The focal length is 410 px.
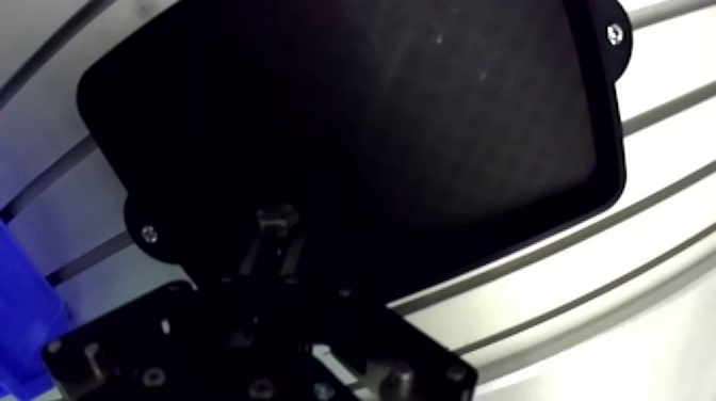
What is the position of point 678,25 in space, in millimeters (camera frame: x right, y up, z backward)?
(159, 91, -137)

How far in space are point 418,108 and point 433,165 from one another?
2.6 centimetres

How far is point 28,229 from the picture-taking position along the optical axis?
0.181 m

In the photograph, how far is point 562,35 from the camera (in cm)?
13.9

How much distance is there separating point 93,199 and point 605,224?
10.54 inches

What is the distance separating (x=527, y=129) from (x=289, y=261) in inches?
4.40

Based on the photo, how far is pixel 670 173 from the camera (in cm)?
17.4

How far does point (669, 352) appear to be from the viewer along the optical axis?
0.237 meters

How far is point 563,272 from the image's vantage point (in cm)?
20.3

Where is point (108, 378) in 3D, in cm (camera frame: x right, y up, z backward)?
(-7.2, -4.9, -9.6)

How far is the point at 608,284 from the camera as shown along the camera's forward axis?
213 millimetres

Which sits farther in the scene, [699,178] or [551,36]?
[699,178]

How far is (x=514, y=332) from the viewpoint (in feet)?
0.742

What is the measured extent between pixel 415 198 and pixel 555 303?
11.6 cm

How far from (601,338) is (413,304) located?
136 mm

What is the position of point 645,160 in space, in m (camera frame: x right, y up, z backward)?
(0.151, 0.026, -0.171)

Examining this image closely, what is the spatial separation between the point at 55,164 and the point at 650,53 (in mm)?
297

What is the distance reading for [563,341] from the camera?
22.8 cm

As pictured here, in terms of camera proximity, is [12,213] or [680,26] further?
[12,213]

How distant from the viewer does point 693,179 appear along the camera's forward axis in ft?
0.591

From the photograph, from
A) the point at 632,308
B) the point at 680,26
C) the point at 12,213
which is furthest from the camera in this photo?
the point at 632,308

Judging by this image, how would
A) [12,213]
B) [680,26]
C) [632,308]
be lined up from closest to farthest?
[680,26], [12,213], [632,308]

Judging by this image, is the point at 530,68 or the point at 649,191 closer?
the point at 530,68
